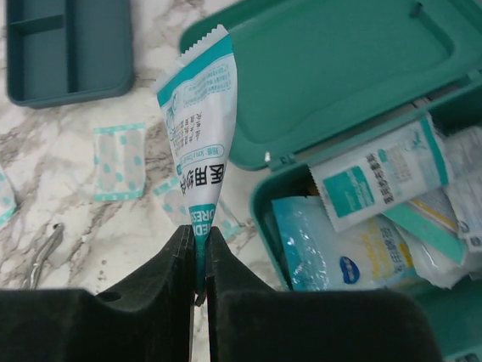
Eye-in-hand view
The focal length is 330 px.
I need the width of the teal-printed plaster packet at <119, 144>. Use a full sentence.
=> The width across the teal-printed plaster packet at <119, 144> works out to 61 mm.
